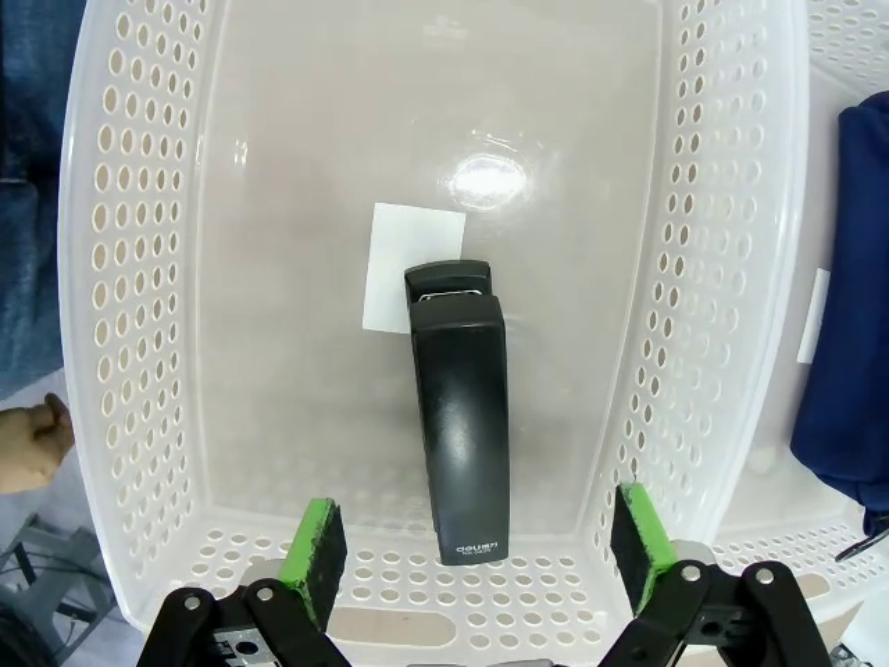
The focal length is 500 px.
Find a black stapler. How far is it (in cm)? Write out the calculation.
Pixel: (456, 416)
Opposite edges: (421, 417), (507, 407)
Apparent size = √((507 - 421)² + (417 - 407)²) = 87 px
Actual size ≈ 2.7 cm
Distance = focal length · actual size / apparent size = 500 · 2.7 / 87 = 15.5 cm
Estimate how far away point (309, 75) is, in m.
0.17
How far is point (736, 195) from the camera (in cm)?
14.2
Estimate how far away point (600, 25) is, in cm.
16.9
